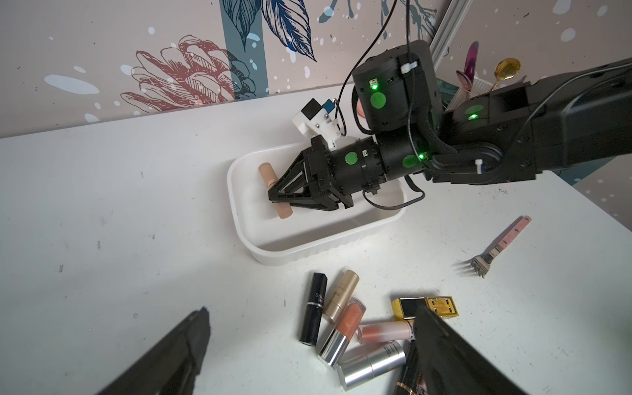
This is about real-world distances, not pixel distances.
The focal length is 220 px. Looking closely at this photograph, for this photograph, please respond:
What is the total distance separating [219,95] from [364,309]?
52.0cm

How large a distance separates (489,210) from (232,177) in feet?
1.539

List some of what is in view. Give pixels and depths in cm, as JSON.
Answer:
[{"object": "storage box", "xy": [283, 255], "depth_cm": 27.9}]

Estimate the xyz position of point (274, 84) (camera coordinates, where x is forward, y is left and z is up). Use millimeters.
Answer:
(576, 97, 263)

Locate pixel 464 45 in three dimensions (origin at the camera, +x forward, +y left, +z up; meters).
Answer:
(0.670, -0.462, 0.418)

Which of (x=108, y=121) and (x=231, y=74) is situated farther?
(x=231, y=74)

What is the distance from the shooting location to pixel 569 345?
0.300 meters

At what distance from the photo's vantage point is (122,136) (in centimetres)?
40.5

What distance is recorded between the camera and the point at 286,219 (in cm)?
34.9

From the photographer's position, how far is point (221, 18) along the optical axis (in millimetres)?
443

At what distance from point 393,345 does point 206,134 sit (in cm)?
44.5

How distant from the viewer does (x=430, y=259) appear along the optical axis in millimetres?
346

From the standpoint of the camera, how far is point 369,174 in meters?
0.254

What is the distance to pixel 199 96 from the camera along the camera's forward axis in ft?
1.671

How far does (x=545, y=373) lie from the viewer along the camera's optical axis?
0.909 ft

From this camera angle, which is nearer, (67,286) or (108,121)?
(67,286)

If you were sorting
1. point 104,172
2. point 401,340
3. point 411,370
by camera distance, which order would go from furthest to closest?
point 104,172 → point 401,340 → point 411,370

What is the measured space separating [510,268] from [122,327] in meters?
0.542
